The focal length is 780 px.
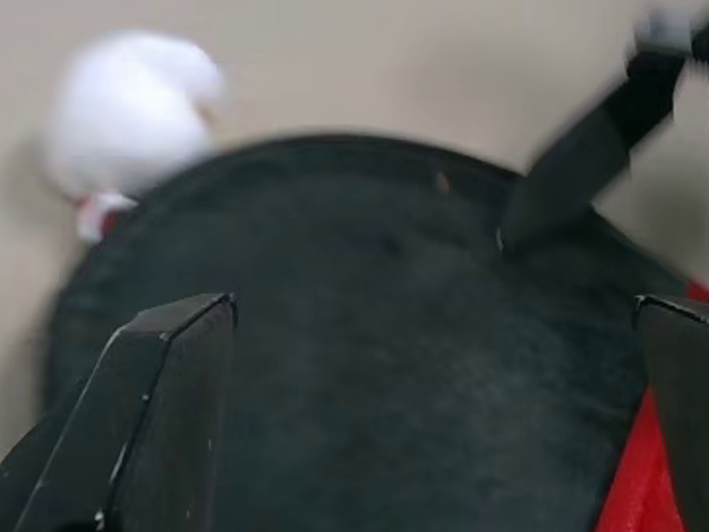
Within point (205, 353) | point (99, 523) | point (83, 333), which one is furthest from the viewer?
point (83, 333)

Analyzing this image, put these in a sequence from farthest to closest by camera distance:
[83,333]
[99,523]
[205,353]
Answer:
[83,333] > [205,353] > [99,523]

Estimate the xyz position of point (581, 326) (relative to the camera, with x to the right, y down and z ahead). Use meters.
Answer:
(0.067, 0.018, 0.227)

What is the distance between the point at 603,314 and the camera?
0.755 ft

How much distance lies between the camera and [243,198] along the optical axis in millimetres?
252

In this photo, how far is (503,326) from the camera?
0.227 metres

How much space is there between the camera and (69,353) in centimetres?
20.3

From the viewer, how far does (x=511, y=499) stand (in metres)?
0.190

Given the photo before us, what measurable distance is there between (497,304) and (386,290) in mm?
33

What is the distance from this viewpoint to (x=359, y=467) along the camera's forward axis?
0.637 feet

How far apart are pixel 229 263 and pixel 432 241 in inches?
2.57

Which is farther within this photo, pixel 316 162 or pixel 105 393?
pixel 316 162

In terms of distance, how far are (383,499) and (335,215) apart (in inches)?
3.95

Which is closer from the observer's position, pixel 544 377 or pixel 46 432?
pixel 46 432

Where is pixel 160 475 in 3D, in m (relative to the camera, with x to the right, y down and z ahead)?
(-0.017, 0.019, 0.069)

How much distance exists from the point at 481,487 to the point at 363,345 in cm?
5.2

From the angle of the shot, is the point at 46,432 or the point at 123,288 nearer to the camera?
the point at 46,432

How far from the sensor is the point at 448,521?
18.5 cm

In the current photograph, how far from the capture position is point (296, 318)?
0.740ft

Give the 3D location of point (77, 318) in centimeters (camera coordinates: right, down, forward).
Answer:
(-7.5, 1.4, 21.1)

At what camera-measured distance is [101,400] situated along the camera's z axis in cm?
7.0

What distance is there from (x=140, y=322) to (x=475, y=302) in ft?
0.531

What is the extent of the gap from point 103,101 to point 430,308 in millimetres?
124
